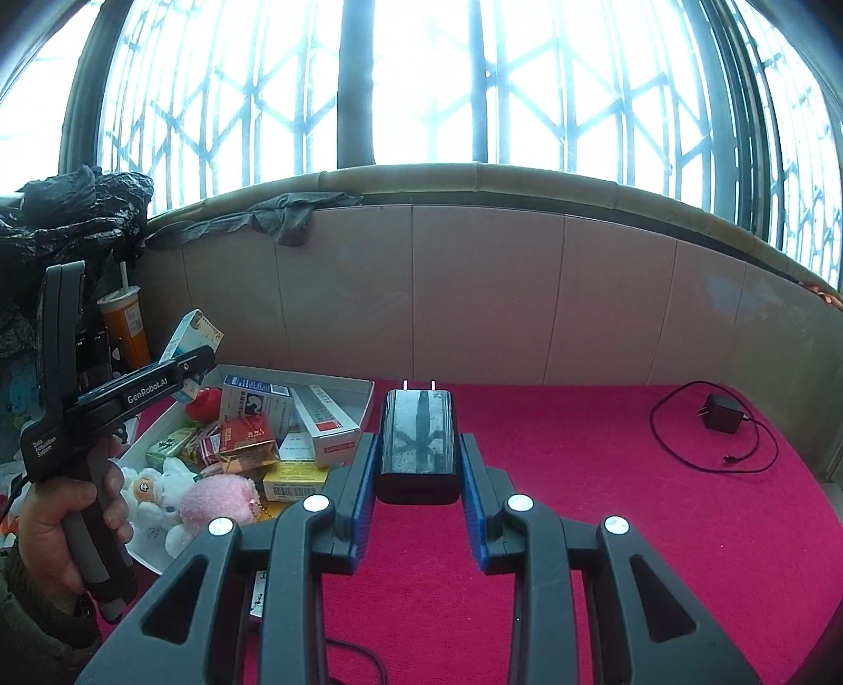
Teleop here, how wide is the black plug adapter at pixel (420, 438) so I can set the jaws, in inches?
1.1 in

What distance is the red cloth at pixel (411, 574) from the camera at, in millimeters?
218 mm

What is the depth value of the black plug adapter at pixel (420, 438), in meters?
0.112 m

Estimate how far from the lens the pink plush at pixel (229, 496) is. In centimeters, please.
19.9 cm

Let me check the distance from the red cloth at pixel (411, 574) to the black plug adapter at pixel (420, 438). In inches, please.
7.1 in

